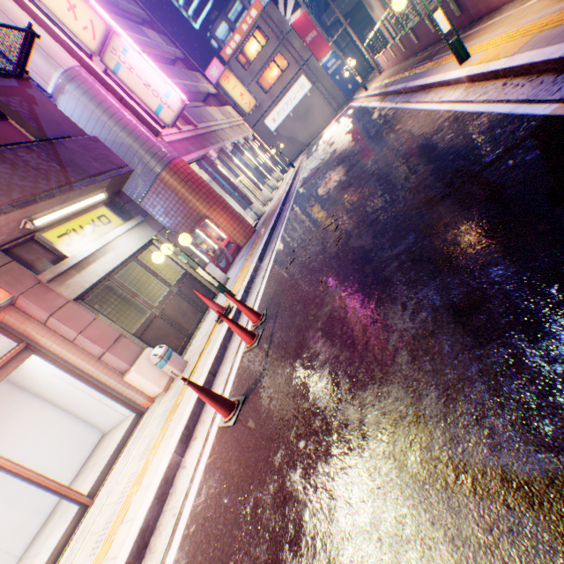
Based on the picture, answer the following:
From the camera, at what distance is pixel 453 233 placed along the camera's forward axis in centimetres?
288

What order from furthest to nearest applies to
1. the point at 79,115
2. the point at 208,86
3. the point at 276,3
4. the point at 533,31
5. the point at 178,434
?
the point at 276,3 > the point at 208,86 > the point at 79,115 > the point at 533,31 > the point at 178,434

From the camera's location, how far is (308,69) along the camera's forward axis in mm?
29172

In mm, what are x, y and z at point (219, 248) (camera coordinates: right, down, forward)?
(-2559, -1398, 11617)

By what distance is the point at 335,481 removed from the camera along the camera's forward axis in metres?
2.00

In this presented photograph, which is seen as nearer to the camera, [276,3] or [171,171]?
[171,171]

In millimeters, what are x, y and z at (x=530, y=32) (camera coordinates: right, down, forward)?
(3938, -3966, 4477)

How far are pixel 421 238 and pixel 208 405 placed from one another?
3.88 metres

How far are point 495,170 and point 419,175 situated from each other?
145 cm

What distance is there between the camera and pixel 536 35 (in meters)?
4.20

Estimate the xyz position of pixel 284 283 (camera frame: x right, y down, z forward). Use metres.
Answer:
(0.05, 0.03, 5.80)

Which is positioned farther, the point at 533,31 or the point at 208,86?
the point at 208,86

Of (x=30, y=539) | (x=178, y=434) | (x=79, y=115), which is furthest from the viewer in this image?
(x=79, y=115)

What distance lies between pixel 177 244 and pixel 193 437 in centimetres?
632

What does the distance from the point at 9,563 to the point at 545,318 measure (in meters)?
9.41

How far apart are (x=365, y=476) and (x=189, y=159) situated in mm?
13856

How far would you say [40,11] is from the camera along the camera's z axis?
10773mm

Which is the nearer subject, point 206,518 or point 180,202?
point 206,518

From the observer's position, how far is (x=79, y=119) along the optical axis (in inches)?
430

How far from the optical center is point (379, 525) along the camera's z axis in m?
1.62

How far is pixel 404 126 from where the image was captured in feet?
23.3

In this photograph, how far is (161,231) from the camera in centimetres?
879

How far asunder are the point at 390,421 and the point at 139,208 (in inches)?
355
